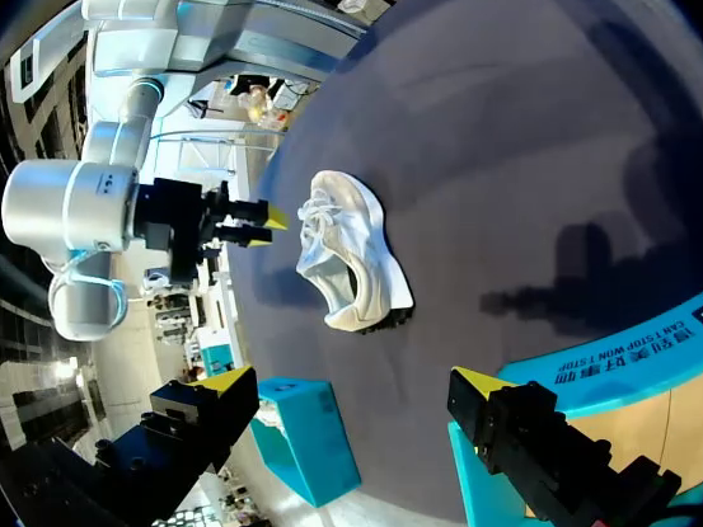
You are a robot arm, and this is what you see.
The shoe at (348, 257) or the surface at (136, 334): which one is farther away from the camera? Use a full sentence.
As for the shoe at (348, 257) and the surface at (136, 334), the farther away is the surface at (136, 334).
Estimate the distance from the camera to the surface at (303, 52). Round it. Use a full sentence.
Looking through the camera, the surface at (303, 52) is about 66 cm away.
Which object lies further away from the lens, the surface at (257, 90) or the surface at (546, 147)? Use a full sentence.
Of the two, the surface at (257, 90) and the surface at (546, 147), the farther is the surface at (257, 90).
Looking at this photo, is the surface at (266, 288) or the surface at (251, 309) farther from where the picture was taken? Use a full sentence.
Between the surface at (266, 288) and the surface at (251, 309), the one lying at greater depth is the surface at (251, 309).
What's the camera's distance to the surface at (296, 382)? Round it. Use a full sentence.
The depth of the surface at (296, 382) is 64 cm.
